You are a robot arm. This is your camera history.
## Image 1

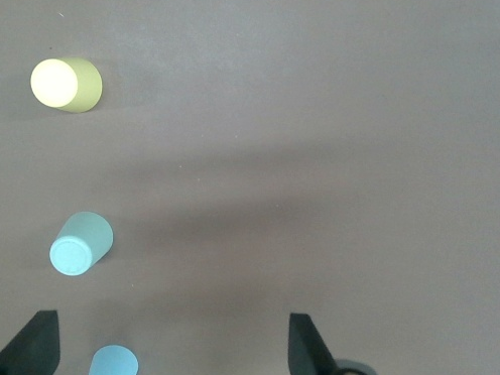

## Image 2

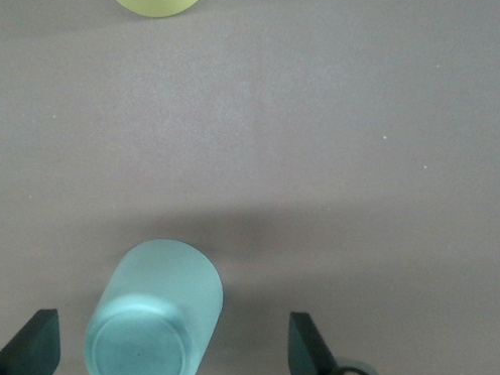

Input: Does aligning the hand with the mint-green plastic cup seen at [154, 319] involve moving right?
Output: No
